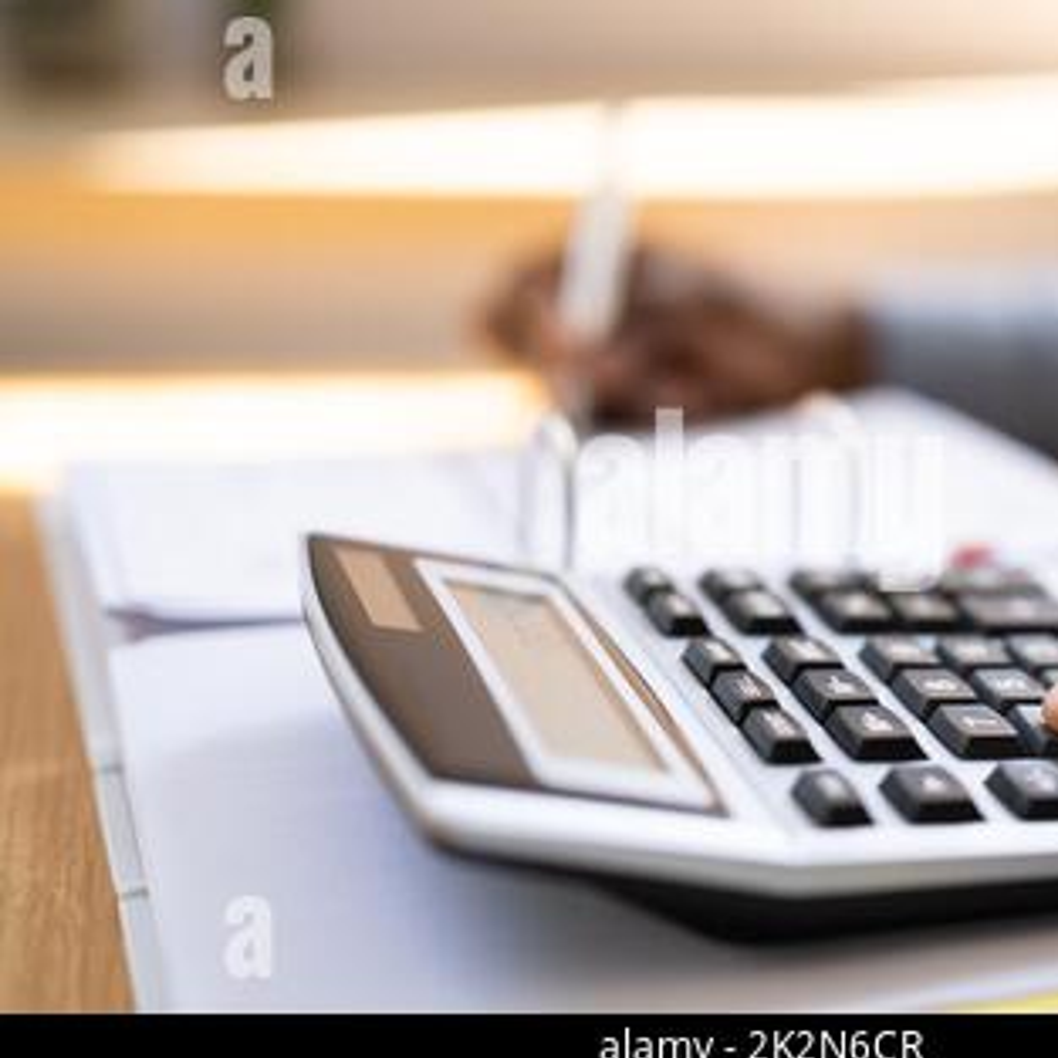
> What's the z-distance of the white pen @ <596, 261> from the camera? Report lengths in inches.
42.7 inches or so.
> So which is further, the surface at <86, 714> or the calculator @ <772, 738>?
That would be the surface at <86, 714>.
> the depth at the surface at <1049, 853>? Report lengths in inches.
About 24.1 inches.
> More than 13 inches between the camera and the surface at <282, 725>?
yes
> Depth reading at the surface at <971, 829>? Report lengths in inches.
24.1 inches or so.
